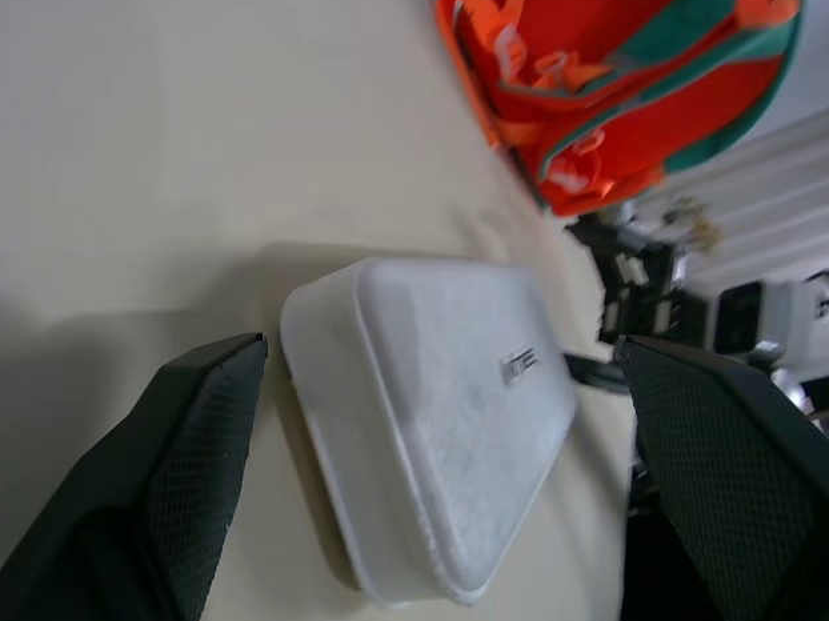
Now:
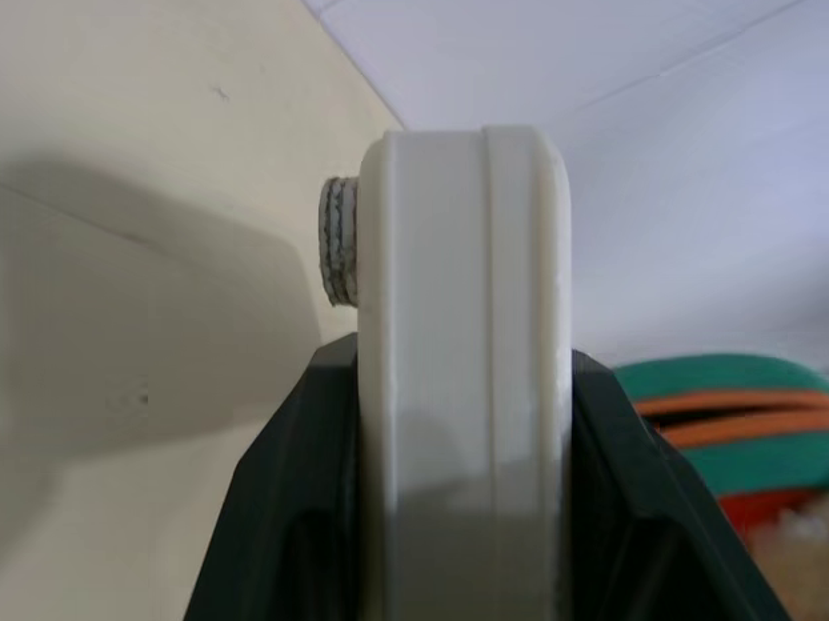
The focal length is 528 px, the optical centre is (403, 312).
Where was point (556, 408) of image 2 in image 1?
moved
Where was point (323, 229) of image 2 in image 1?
moved
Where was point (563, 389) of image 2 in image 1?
moved
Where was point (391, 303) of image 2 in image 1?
moved
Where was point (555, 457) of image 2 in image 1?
moved
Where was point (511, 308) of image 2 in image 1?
moved
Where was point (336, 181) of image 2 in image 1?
moved
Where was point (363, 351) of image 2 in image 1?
moved
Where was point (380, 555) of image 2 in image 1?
moved
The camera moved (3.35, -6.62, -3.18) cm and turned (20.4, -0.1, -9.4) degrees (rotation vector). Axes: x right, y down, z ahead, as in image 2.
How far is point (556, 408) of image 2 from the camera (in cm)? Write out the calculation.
In image 1: it moved, so can't triangulate
Estimated depth ≈ 6.4 cm
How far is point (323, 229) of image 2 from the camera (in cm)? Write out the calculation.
In image 1: it moved, so can't triangulate
Estimated depth ≈ 7.8 cm
